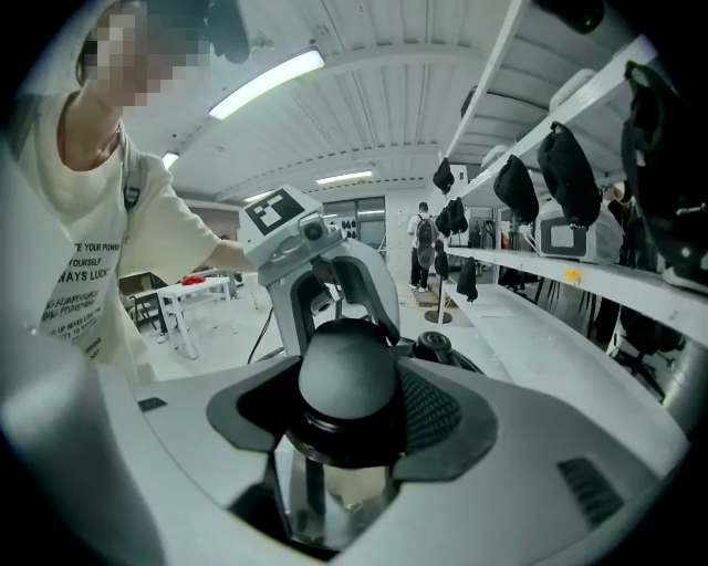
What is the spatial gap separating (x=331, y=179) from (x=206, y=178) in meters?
2.94

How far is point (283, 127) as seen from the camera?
1878 millimetres

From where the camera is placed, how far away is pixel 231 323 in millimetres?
2315

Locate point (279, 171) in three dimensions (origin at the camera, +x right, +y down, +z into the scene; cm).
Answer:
(-160.8, -240.7, 326.4)

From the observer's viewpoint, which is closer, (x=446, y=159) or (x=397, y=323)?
(x=397, y=323)

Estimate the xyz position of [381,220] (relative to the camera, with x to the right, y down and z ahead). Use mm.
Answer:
(898, -1668, 4680)

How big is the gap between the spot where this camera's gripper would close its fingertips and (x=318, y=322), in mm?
2464

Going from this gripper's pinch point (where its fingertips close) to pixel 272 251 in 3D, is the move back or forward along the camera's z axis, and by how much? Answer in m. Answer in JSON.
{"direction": "forward", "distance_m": 0.062}

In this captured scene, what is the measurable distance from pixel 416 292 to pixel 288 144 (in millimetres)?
3709

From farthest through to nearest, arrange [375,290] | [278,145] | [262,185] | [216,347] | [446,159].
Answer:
[262,185]
[278,145]
[216,347]
[446,159]
[375,290]

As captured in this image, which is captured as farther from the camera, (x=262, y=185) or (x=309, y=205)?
(x=262, y=185)

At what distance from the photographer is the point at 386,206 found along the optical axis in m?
4.50

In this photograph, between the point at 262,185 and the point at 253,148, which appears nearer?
the point at 253,148

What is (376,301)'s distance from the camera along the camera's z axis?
0.13 meters

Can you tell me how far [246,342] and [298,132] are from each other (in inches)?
123.24

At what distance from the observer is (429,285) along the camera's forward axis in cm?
352.7

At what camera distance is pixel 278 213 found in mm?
167

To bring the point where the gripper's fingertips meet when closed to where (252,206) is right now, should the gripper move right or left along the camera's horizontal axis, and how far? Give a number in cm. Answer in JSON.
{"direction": "left", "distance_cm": 11.1}

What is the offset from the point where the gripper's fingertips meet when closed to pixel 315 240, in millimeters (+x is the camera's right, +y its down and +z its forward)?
(-28, -91, 61)

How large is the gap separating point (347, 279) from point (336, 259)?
27 millimetres

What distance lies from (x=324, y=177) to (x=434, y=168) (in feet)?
8.58

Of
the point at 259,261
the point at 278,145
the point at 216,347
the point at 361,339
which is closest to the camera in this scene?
the point at 361,339

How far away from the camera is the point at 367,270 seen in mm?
149

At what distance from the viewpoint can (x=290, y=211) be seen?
16.7 cm

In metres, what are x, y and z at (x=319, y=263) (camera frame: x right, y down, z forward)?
(-0.032, -0.015, 0.172)

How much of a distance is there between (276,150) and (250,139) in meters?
0.55

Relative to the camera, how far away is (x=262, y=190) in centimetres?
387.4
